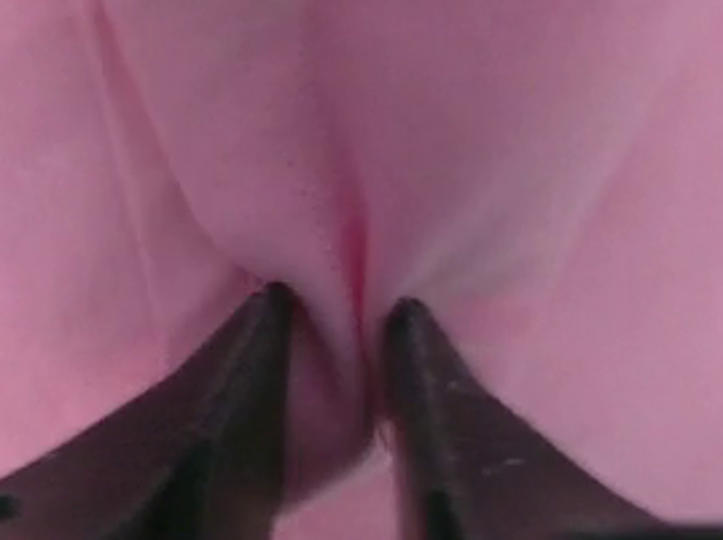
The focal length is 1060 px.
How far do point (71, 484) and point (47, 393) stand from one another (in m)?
0.087

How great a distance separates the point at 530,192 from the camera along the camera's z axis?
15.5 centimetres

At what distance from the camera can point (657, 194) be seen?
0.547 ft

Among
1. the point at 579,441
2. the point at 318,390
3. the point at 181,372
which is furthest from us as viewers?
the point at 579,441

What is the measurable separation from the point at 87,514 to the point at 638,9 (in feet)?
0.343

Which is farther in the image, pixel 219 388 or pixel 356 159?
pixel 356 159

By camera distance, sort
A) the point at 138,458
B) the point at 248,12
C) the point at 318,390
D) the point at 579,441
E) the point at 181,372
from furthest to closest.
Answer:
1. the point at 579,441
2. the point at 318,390
3. the point at 248,12
4. the point at 181,372
5. the point at 138,458

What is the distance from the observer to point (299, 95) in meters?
0.141

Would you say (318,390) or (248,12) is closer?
(248,12)

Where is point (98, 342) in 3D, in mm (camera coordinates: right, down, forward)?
(-40, 11, 162)

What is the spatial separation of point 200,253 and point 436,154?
37 mm

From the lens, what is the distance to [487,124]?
147mm

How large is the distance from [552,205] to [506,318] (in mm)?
21

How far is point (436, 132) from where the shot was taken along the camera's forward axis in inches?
5.75

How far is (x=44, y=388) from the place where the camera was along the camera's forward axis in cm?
16.5

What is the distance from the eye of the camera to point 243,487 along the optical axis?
0.099m

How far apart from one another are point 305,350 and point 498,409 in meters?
0.059

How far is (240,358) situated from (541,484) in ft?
0.141

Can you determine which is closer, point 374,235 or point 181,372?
point 181,372

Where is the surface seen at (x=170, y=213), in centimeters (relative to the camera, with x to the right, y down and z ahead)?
(-2.7, -0.8, 15.0)

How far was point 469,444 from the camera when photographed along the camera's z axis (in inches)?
3.63

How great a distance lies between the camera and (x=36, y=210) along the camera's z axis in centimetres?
14.9

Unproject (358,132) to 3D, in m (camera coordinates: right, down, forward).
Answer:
(0.000, -0.019, 0.145)
